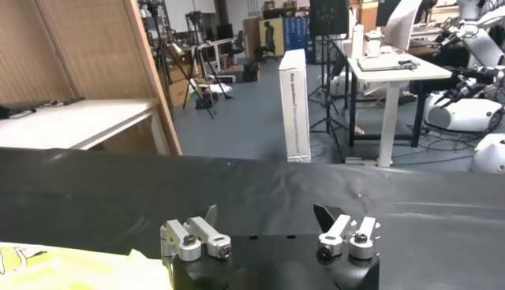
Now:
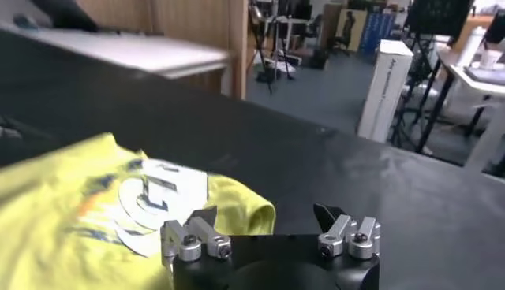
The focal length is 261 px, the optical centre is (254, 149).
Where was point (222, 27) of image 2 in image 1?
[139, 76]
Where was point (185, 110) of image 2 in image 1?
[107, 180]
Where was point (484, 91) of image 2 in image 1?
[366, 80]
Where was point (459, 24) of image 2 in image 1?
[345, 23]
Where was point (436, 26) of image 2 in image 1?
[329, 28]
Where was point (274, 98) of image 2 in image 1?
[216, 121]
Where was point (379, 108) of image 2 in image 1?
[294, 116]
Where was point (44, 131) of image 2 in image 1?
out of view
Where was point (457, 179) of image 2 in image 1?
[330, 177]
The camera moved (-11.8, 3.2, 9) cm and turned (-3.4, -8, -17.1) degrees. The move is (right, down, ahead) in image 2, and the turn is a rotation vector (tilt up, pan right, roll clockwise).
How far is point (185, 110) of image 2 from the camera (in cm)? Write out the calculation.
Same point in image 1: (107, 180)
Lens distortion: small
With the camera's turn undone = (107, 180) rotated by (3.4, 8, 17.1) degrees = (151, 127)
Parallax in x = 151 − 185 = -34 px
Pixels from centre = 151 − 254 = -103 px
Depth = (focal length × move right − pixels from centre × move ahead) / parallax = (261 × (-11.8) − (-103) × 9) / (-34) = (-3079.8 − (-927)) / (-34) = -2152.8 / (-34) = 63.3 cm
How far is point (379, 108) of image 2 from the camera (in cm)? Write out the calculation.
Same point in image 1: (294, 116)
Lens distortion: small
With the camera's turn undone = (294, 116) rotated by (3.4, 8, 17.1) degrees = (343, 118)
Parallax in x = 343 − 379 = -36 px
Pixels from centre = 343 − 254 = 89 px
Depth = (focal length × move right − pixels from centre × move ahead) / parallax = (261 × (-11.8) − 89 × 9) / (-36) = (-3079.8 − 801) / (-36) = -3880.8 / (-36) = 107.8 cm
